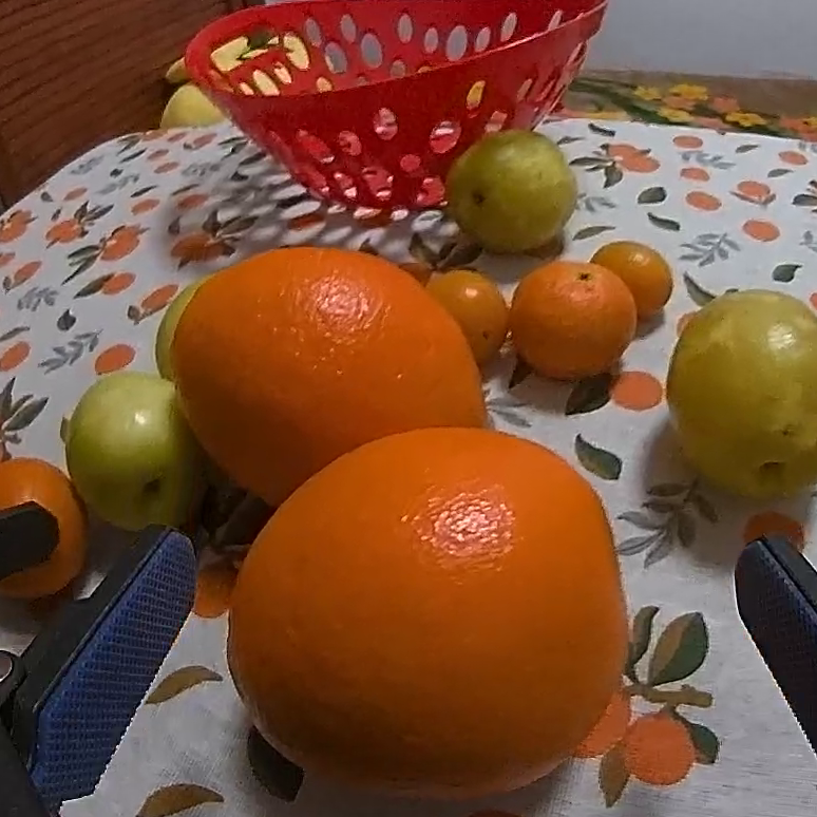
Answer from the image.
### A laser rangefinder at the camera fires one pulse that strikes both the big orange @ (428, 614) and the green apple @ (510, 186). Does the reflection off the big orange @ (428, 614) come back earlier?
yes

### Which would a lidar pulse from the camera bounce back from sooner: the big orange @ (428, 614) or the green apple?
the big orange

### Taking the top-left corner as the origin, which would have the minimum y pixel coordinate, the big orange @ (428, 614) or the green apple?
the green apple

